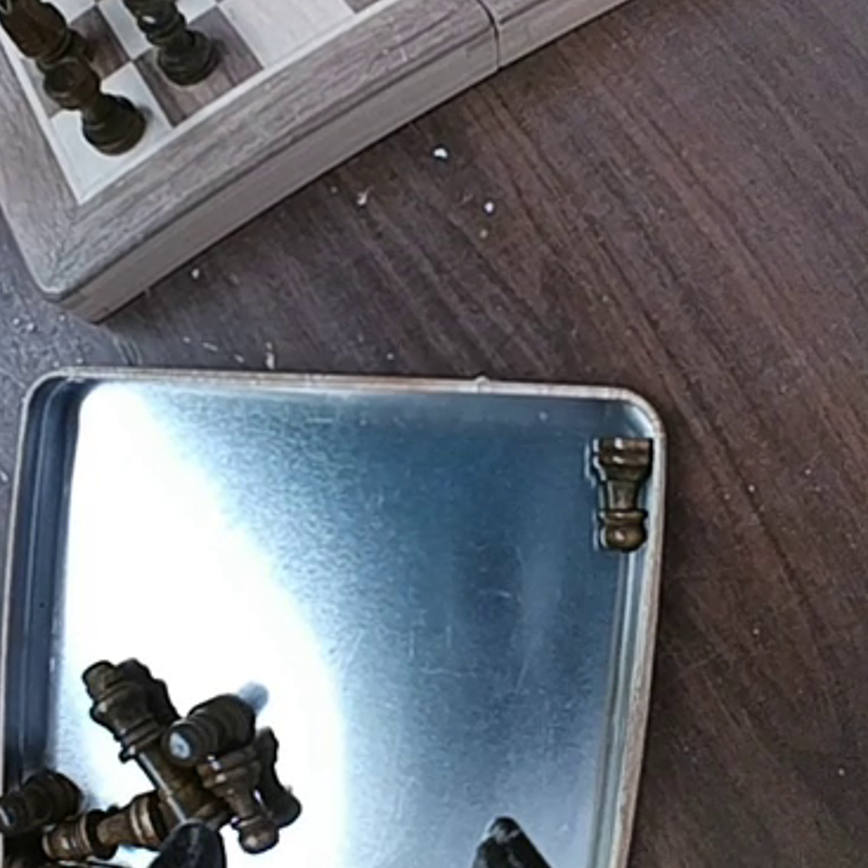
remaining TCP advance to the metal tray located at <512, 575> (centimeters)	10
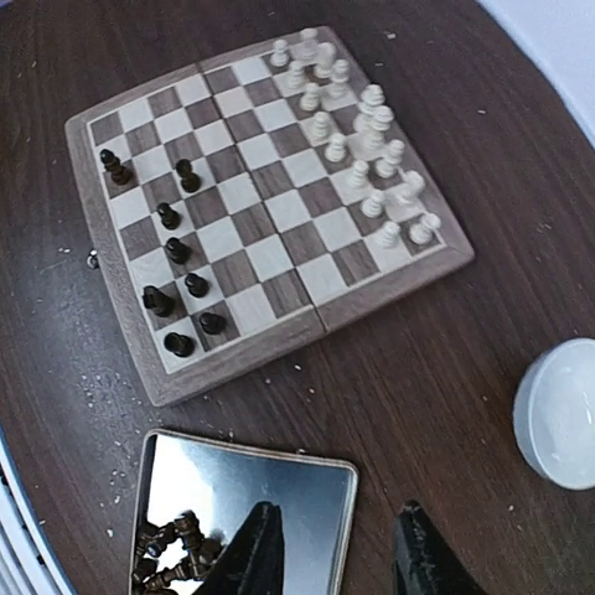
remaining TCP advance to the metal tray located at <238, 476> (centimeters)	16
